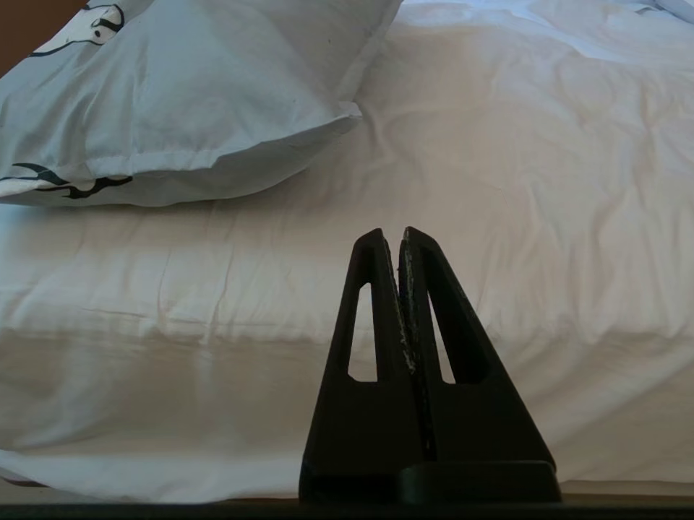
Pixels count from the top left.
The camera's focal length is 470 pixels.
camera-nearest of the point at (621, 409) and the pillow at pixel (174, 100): pillow at pixel (174, 100)
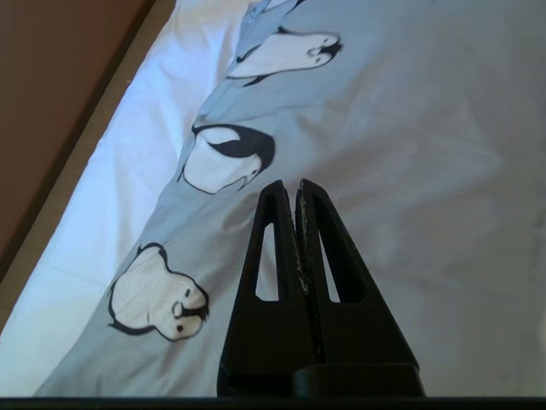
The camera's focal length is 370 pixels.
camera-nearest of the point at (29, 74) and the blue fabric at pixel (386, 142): blue fabric at pixel (386, 142)
